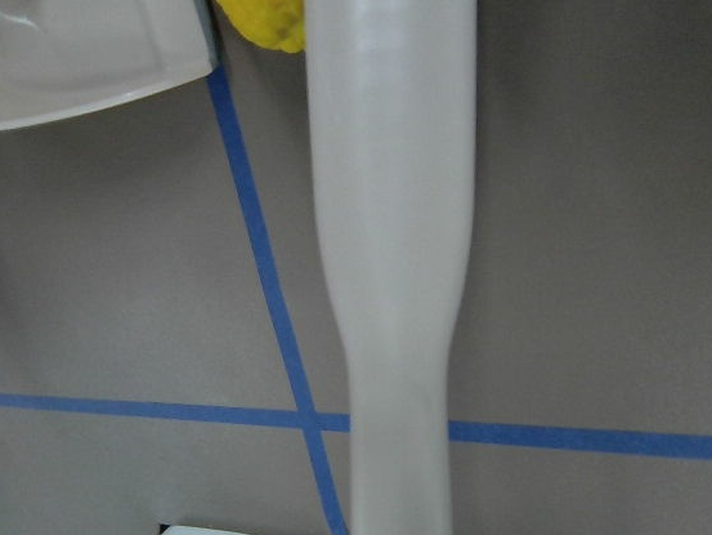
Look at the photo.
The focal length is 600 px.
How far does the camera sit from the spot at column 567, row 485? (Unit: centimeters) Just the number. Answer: 24
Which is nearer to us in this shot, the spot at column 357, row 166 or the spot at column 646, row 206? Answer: spot at column 357, row 166
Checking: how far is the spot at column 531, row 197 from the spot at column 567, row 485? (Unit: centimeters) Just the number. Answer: 12
